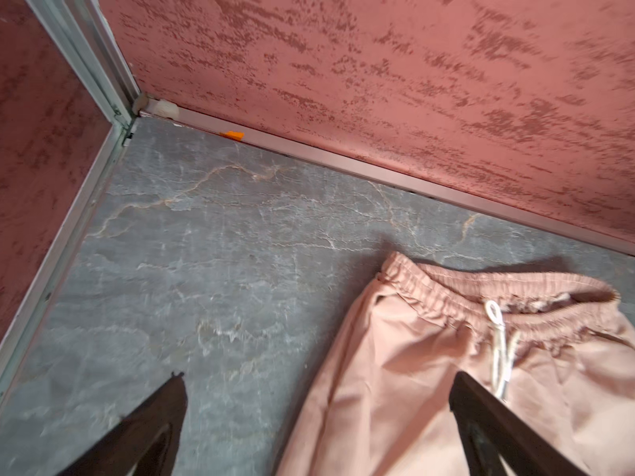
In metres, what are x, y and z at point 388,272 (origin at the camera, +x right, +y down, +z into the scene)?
(0.077, 0.035, 0.291)

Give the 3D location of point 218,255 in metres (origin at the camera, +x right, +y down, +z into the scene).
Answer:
(-0.104, 0.017, 0.282)

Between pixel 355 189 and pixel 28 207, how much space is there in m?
0.337

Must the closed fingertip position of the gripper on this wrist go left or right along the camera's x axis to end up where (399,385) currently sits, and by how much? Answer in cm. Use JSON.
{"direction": "right", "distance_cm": 7.9}

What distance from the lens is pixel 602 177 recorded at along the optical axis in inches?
12.80

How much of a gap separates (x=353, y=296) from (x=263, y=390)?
12.7 centimetres

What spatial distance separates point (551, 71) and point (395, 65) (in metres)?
0.128

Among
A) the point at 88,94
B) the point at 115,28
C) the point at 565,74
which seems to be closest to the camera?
the point at 565,74

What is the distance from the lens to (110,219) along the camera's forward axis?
26.9cm

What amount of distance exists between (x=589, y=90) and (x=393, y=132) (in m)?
0.173

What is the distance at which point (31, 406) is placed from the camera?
0.710 ft

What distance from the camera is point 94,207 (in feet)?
0.885

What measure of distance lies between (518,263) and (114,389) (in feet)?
1.565

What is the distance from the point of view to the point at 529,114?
264mm

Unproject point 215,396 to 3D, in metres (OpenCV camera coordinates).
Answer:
(-0.093, 0.135, 0.245)

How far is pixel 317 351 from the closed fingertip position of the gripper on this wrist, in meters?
0.192

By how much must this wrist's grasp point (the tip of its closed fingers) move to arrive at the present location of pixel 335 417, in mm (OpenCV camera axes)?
(17, 98, 143)

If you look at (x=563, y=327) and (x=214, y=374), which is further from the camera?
(x=563, y=327)

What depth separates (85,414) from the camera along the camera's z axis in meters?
0.222

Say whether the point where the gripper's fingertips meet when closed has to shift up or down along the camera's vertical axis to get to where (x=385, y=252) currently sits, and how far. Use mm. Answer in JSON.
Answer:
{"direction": "up", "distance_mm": 33}

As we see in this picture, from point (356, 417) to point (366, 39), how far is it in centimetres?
31.3

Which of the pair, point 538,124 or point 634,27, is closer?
point 634,27

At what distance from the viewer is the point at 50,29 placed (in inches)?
9.34

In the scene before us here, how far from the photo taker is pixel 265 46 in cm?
25.3

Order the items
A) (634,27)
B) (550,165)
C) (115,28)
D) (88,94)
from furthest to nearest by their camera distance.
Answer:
1. (550,165)
2. (88,94)
3. (115,28)
4. (634,27)

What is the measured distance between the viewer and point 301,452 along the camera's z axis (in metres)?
0.225

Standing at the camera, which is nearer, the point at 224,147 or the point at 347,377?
the point at 347,377
